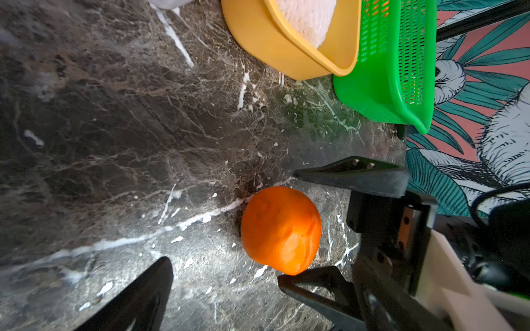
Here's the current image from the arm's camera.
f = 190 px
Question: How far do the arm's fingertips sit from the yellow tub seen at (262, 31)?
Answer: 15.9 cm.

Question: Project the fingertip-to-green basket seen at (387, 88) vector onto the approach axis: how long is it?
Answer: 18.7 cm.

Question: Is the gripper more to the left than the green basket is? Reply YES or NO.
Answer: YES.

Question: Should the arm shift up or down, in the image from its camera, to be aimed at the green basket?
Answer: Up.

